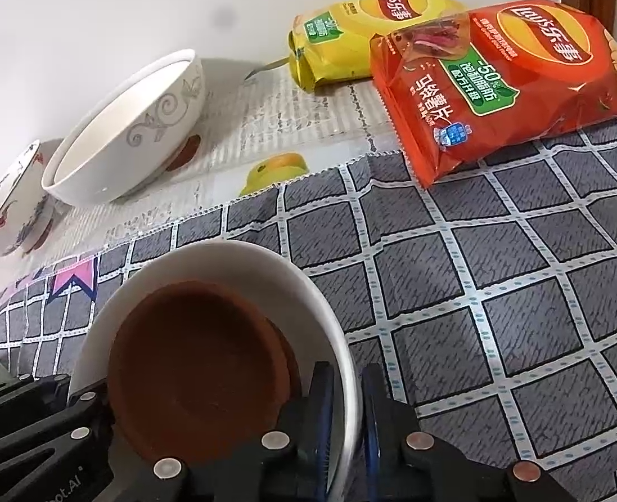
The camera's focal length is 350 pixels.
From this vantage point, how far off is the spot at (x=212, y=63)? 360mm.
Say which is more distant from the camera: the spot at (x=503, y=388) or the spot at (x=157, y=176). The spot at (x=157, y=176).
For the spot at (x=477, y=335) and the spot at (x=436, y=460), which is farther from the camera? The spot at (x=477, y=335).
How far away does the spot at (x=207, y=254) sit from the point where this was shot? 131mm.
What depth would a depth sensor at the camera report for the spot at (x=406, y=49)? 175mm.
